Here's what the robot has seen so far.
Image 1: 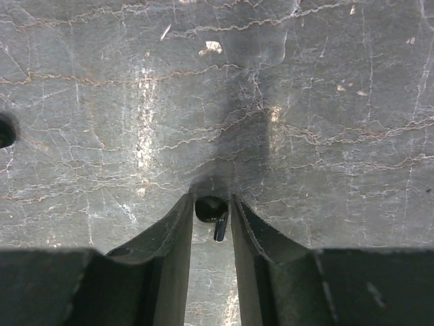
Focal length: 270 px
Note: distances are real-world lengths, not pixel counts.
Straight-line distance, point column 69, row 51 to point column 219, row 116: 80 millimeters.
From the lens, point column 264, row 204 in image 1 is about 152 millimeters away.
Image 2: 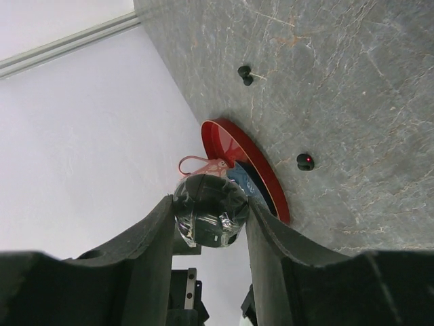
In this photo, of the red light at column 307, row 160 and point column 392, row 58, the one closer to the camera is point column 392, row 58.
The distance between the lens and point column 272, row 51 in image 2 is 298 millimeters.
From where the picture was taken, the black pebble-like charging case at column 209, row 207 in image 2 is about 128 millimeters away.
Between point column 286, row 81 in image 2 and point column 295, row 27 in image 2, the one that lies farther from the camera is point column 286, row 81 in image 2.
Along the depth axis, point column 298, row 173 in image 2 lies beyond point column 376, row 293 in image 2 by 352 millimeters.
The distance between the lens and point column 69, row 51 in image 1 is 129 millimeters.
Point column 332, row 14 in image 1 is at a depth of 117 millimeters.
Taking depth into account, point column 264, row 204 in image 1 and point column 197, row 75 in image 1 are 79 millimeters apart.
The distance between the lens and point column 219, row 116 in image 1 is 136 millimeters.
